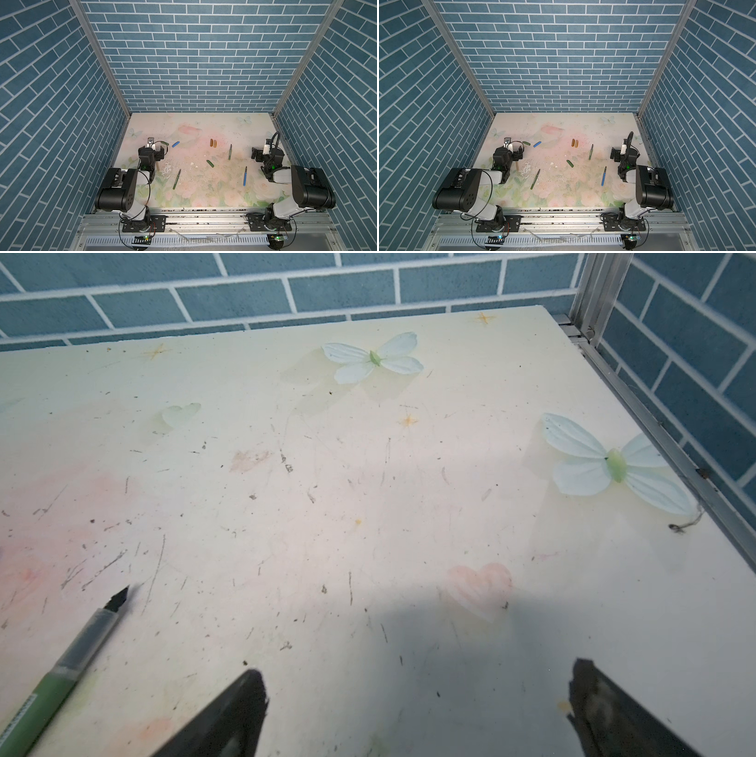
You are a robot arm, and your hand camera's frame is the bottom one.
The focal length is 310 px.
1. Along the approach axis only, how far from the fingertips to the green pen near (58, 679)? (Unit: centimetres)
3.7 cm
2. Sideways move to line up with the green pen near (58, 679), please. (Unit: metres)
0.167 m to the left
